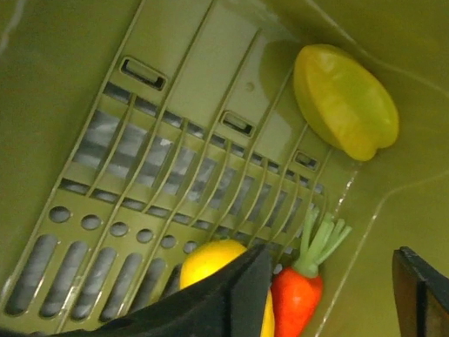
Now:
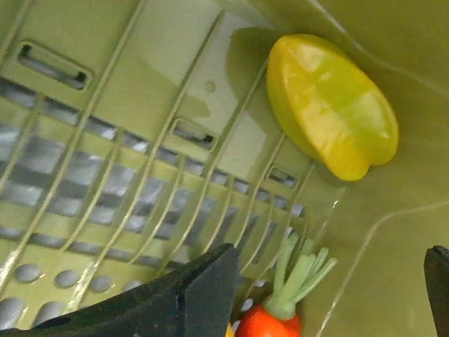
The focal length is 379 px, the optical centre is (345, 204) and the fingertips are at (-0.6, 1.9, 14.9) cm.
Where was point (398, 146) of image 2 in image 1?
[399, 131]
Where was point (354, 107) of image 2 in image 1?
[362, 100]
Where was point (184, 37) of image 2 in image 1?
[232, 49]
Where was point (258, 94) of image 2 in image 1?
[286, 92]
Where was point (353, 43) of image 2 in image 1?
[360, 49]
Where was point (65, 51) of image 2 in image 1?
[151, 62]
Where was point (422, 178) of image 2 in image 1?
[420, 158]
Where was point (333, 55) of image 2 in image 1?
[345, 59]
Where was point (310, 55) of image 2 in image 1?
[327, 59]
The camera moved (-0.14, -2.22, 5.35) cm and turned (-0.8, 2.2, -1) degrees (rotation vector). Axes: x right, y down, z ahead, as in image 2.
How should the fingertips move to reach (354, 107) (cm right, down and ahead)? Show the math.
Match in image 1: (362, 100)
Lens distortion: small, but the parallax is too slight for a reliable depth
Estimated depth ~ 19.7 cm
Right of the camera = (x - centre x) * depth / focal length = (354 - 345) * 19.7 / 379 = 0.5 cm
Down from the camera = (y - centre y) * depth / focal length = (107 - 204) * 19.7 / 379 = -5.0 cm
From the fingertips = (right, down, depth) - fingertips = (0.5, -5.0, 19.7) - (-0.6, 1.9, 14.9) = (1.1, -6.9, 4.8) cm
Is that point where the fingertips would close? no
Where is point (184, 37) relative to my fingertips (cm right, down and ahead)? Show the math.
Match in image 1: (232, 49)
Lens distortion: small
With the camera's turn undone = (232, 49) rotated by (0.8, -2.2, 1) degrees = (218, 39)
Parallax in x = 218 - 184 = 34 px
Pixels from centre = 218 - 345 = -127 px
Depth = (focal length * move right - pixels from centre * move ahead) / parallax = (379 * (-0.14) - (-127) * 5.35) / 34 = (-53.06 - (-679.45)) / 34 = 626.39 / 34 = 18.4 cm
Right of the camera = (x - centre x) * depth / focal length = (184 - 345) * 18.4 / 379 = -7.8 cm
Down from the camera = (y - centre y) * depth / focal length = (37 - 204) * 18.4 / 379 = -8.1 cm
From the fingertips = (right, down, depth) - fingertips = (-7.8, -8.1, 18.4) - (-0.6, 1.9, 14.9) = (-7.2, -10.0, 3.5) cm
Is that point where the fingertips would close? no
